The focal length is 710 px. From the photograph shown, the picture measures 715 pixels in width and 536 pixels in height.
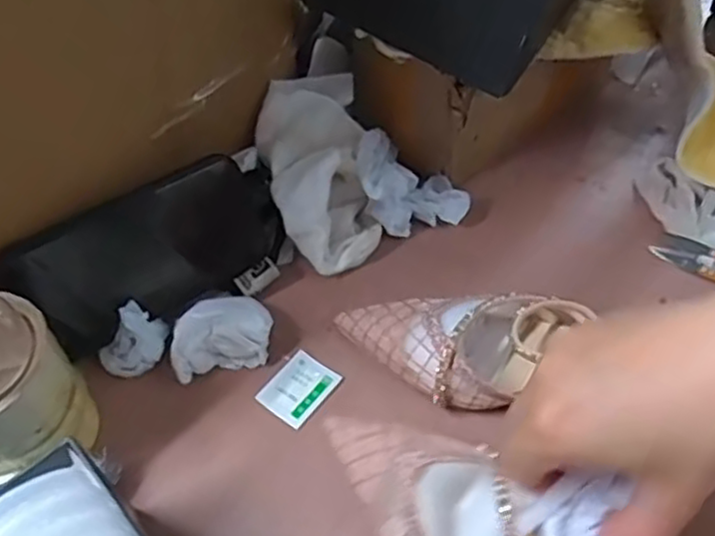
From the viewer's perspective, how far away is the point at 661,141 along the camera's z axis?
1.845 ft

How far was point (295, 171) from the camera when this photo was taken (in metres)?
0.486

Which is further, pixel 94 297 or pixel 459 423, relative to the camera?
pixel 94 297

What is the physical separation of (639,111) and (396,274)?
0.267m

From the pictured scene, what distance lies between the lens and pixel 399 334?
42.6cm

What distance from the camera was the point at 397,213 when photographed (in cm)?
50.6

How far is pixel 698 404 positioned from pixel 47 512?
0.257m

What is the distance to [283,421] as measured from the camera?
0.431 metres

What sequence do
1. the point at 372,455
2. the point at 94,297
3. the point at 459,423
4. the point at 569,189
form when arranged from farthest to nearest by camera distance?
1. the point at 94,297
2. the point at 569,189
3. the point at 459,423
4. the point at 372,455

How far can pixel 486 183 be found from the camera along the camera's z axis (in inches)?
21.58

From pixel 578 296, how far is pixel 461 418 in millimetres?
126

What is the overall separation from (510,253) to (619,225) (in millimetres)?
82

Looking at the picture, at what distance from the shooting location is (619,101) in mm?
610

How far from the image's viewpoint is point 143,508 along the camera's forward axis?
39.7 centimetres

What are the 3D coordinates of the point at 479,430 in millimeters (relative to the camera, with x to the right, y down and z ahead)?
(72, 96, 421)

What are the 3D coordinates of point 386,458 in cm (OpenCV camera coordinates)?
(1.5, 9.8, 36.3)

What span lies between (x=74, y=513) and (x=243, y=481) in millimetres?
122

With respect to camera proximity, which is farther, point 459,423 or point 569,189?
point 569,189

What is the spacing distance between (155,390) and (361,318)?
0.452 ft

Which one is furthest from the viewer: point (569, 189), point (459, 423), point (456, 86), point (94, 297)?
point (94, 297)

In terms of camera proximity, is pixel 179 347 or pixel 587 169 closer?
pixel 179 347

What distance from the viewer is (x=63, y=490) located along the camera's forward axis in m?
0.308

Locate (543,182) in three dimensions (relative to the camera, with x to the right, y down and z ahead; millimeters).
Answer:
(141, -65, 550)
